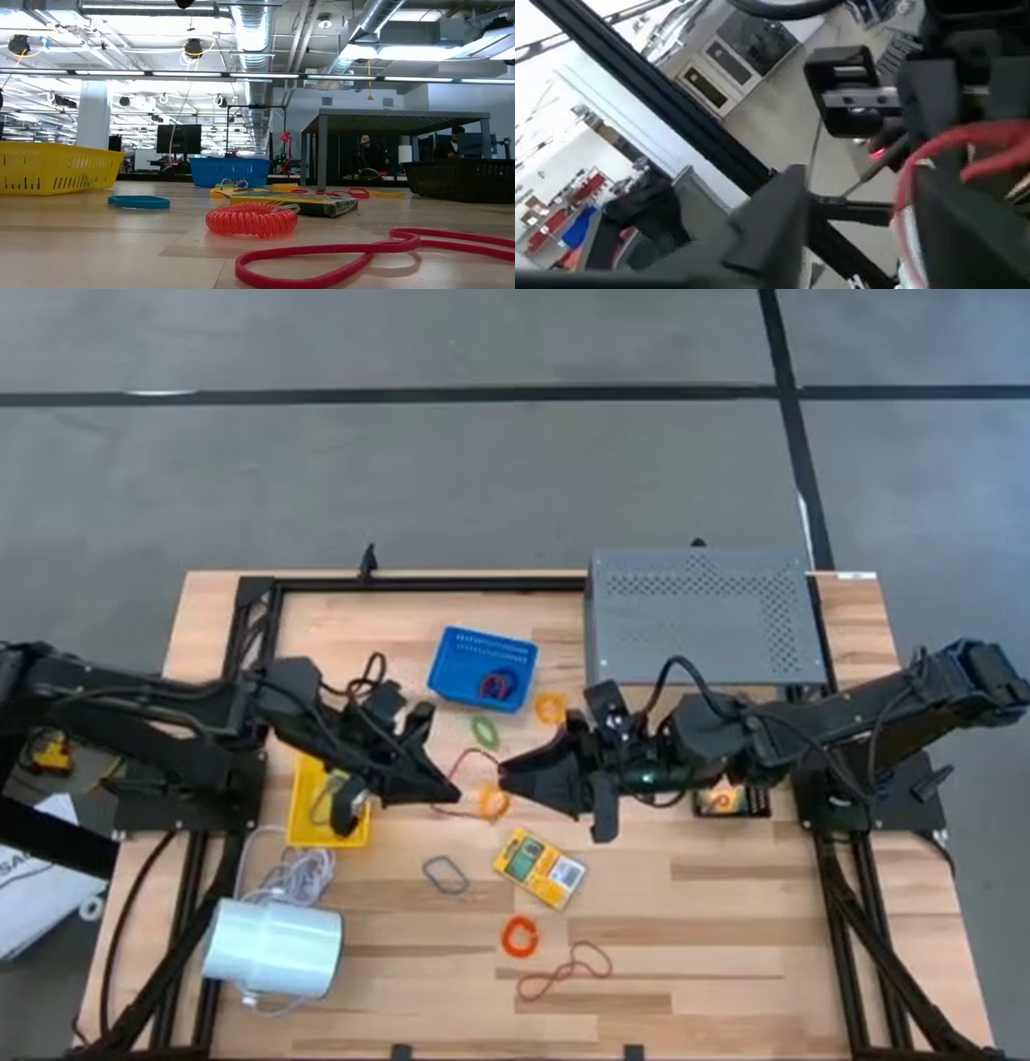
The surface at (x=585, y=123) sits 4.9 meters from the camera.
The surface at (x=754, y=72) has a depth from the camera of 5.1 meters.
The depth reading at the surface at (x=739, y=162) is 0.6 meters.
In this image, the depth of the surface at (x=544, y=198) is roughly 5.1 meters.
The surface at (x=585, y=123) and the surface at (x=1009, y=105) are 5.2 meters apart.
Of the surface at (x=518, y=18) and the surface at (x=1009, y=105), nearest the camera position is the surface at (x=1009, y=105).
